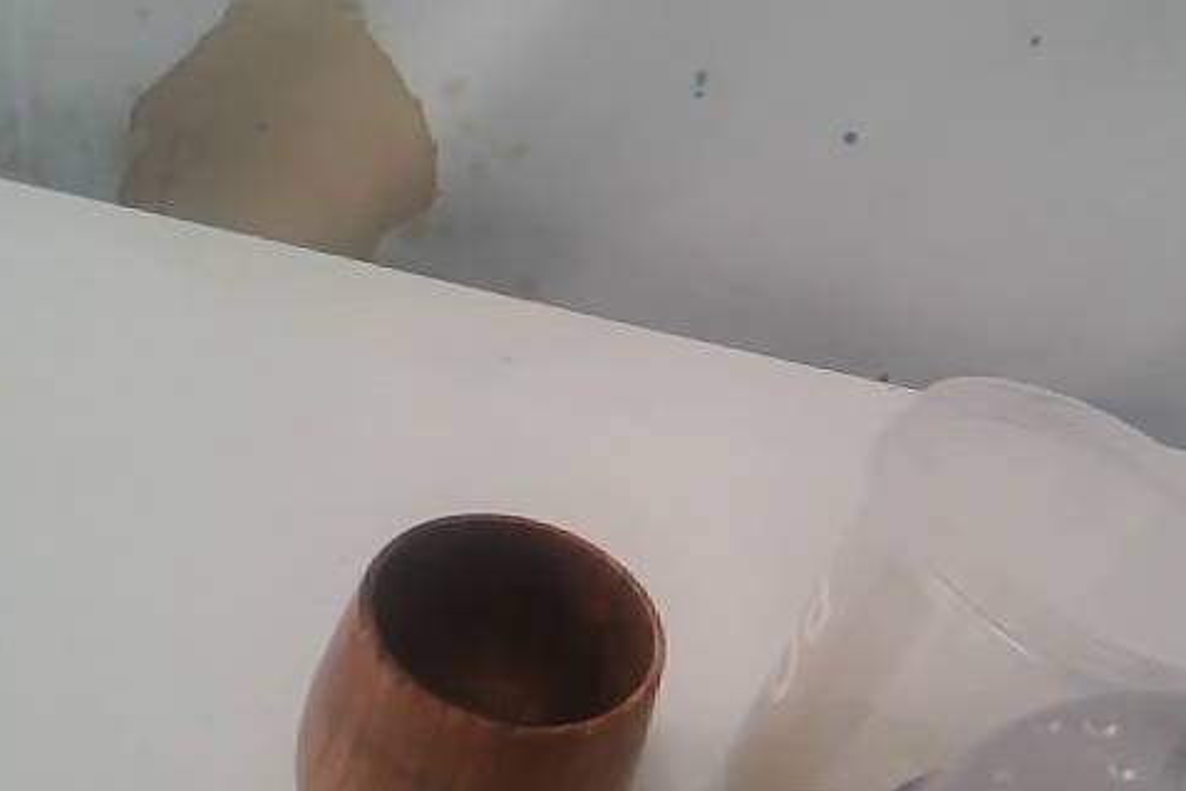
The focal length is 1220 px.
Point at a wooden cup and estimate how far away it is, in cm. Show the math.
Pixel: (507, 750)
Edge pixels: (327, 656), (628, 785)
Apparent span = √((628 - 327)² + (785 - 656)²) = 327 px
Real span ≈ 6.9 cm
Distance = focal length · real span / apparent span = 1220 · 6.9 / 327 = 25.7 cm
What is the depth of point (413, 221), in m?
0.516
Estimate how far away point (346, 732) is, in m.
0.249
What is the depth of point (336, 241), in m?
0.512
